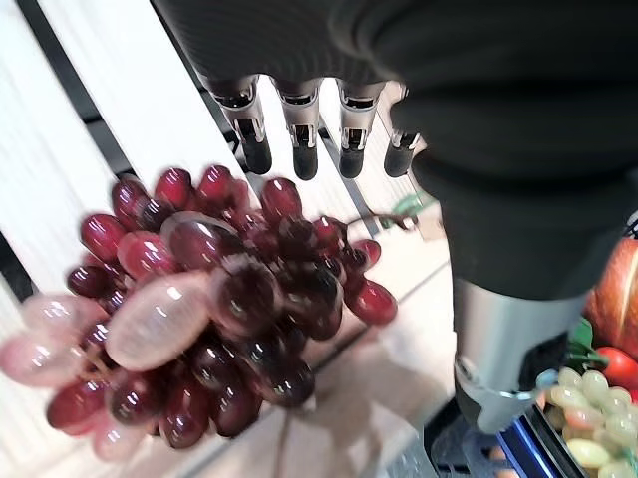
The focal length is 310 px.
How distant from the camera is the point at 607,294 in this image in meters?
0.37

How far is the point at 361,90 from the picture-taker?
125mm

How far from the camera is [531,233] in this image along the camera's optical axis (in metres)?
0.06

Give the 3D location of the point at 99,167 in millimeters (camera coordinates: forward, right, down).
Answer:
(186, -137, -54)

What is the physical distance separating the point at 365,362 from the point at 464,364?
0.07 meters

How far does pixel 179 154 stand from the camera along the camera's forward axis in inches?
8.17

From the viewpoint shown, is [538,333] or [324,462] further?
[324,462]

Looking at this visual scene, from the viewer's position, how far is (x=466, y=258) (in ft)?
0.22

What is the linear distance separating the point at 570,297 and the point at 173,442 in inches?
5.51

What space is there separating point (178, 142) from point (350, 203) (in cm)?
13.7

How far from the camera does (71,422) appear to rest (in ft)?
0.43

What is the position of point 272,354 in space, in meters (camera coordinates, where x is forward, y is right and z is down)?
(0.113, -0.020, 0.035)

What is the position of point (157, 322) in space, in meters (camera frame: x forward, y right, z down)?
(0.107, -0.058, 0.022)

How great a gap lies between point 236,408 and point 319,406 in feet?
0.11

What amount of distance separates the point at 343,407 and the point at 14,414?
0.16 metres

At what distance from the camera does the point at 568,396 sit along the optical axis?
0.32m

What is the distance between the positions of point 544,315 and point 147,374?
0.435 ft

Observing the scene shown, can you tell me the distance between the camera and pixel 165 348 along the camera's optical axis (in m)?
0.11

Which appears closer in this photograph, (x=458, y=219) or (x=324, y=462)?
(x=458, y=219)

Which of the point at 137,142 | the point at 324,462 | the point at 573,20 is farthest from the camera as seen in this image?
the point at 137,142

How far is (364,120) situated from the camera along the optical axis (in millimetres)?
144

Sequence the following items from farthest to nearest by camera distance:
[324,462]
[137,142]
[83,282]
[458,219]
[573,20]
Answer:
[137,142], [83,282], [324,462], [458,219], [573,20]

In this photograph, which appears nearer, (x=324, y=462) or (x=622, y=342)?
(x=324, y=462)
